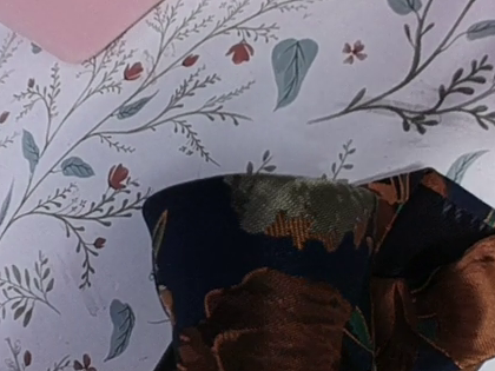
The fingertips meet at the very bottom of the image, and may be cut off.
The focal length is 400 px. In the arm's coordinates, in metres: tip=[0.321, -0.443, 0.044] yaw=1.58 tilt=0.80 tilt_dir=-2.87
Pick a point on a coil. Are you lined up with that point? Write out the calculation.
Coil: pixel (278, 315)
Going straight down, the gripper lands at: (258, 357)
Offset right in the picture: about 0.012 m
Offset up in the picture: about 0.014 m
Picture right, in the arm's axes = (cos(yaw), sin(yaw)) = (cos(1.58), sin(1.58)) = (-0.009, 1.000)
Picture up, in the arm's axes = (-sin(yaw), cos(yaw)) = (-1.000, -0.009)
Move = offset right * picture right + offset up * picture up = 0.012 * (-0.009, 1.000) + 0.014 * (-1.000, -0.009) = (-0.014, 0.012) m
New position = tip + move = (0.321, -0.443) + (-0.014, 0.012) = (0.307, -0.431) m
Distance to move = sqrt((-0.014)^2 + 0.012^2) = 0.018 m
Lined up (within 0.02 m)? 0.018 < 0.02, so yes
